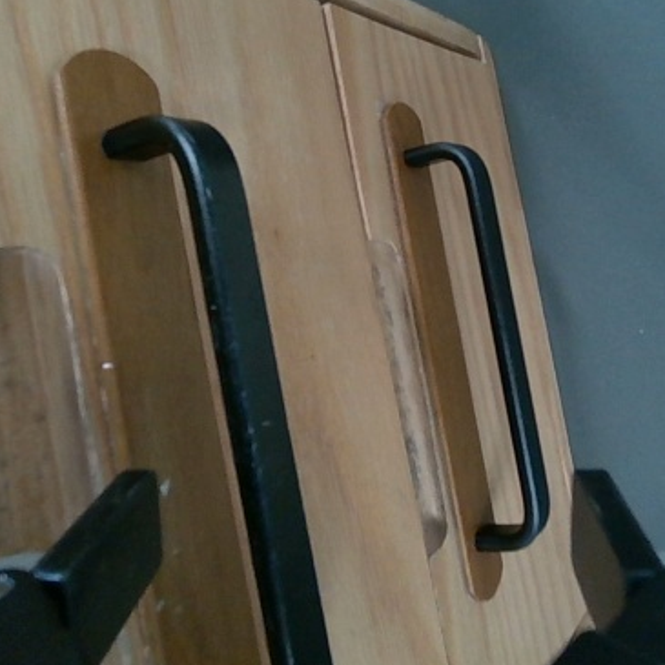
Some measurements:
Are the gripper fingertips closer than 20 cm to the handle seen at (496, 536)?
Yes.
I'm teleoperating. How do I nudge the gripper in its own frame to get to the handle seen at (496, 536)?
4.7 cm right, then 8.1 cm down, then 11.8 cm forward.
